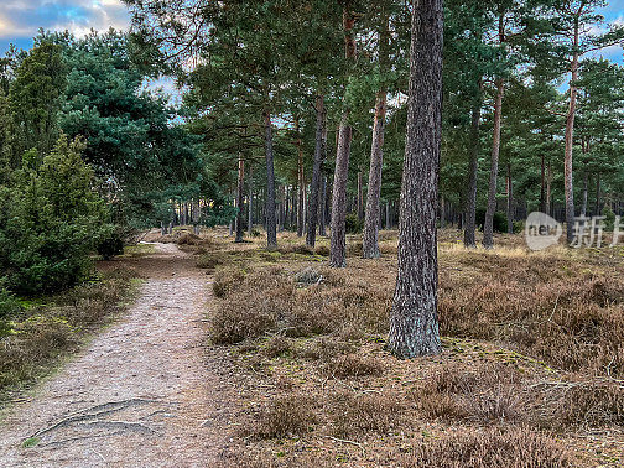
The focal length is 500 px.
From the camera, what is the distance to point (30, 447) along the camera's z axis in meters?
4.32

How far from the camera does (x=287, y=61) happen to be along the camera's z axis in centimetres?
939

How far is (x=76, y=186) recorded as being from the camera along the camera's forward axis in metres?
11.6

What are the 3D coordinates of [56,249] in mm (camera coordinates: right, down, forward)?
(-5394, 325, 10389)

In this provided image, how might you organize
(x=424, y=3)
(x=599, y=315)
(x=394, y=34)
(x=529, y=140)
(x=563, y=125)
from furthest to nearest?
(x=529, y=140) > (x=563, y=125) > (x=394, y=34) > (x=599, y=315) > (x=424, y=3)

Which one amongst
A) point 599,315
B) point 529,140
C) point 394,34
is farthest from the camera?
point 529,140

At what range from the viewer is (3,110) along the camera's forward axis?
35.8 feet

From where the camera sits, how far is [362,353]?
6.72 meters

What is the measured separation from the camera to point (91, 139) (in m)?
16.6

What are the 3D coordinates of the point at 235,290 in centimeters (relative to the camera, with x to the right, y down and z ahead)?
(-172, 127, 1116)

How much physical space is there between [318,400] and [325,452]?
1126 mm

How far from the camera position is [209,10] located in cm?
855

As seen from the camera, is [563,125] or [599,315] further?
[563,125]

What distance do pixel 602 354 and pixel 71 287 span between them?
10.3 m

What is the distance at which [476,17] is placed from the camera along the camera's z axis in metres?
15.4

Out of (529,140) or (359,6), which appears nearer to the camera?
(359,6)

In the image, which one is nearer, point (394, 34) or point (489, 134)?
point (394, 34)

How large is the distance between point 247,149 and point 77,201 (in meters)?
17.6

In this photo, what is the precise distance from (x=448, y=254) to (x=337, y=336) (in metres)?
13.3

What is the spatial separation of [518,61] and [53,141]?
16.2 meters

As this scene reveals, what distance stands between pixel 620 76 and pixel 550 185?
24349mm

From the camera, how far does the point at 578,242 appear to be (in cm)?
2613

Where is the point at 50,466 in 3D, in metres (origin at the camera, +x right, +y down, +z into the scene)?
(-2.13, 1.88, 4.01)
